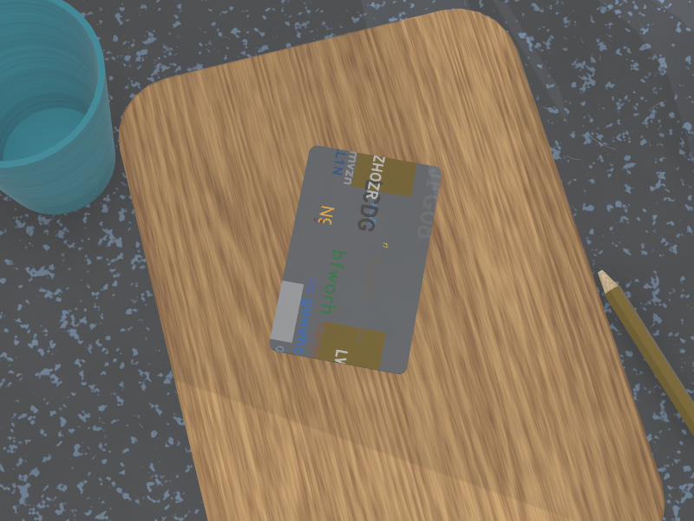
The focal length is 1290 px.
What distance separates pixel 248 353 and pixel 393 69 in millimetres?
132

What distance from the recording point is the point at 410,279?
0.507 metres

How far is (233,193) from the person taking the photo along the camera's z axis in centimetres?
51.7

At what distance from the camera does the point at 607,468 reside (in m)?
0.488

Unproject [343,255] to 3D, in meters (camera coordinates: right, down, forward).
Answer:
(-0.001, -0.002, 0.509)

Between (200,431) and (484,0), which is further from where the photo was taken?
(484,0)

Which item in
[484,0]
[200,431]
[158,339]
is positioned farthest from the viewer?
[484,0]

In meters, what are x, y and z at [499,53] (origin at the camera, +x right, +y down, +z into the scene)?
(0.063, -0.086, 0.534)

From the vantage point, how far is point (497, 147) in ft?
1.716

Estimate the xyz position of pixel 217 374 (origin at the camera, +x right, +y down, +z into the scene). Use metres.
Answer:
(-0.050, 0.044, 0.497)

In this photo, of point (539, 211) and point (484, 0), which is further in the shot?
point (484, 0)

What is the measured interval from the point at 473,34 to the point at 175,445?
0.819 feet

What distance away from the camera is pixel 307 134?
52.4 centimetres

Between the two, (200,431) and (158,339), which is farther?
(158,339)

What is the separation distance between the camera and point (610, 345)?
50.1 cm

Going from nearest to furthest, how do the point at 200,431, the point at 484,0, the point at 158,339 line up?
1. the point at 200,431
2. the point at 158,339
3. the point at 484,0

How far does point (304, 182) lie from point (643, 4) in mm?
278

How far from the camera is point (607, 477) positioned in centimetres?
48.7

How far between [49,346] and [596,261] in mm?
280

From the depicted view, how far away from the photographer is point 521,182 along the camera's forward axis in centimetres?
51.9

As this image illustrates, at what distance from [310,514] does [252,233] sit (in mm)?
112

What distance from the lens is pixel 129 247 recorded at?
26.09 inches

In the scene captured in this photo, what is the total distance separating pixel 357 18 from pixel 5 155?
200 mm
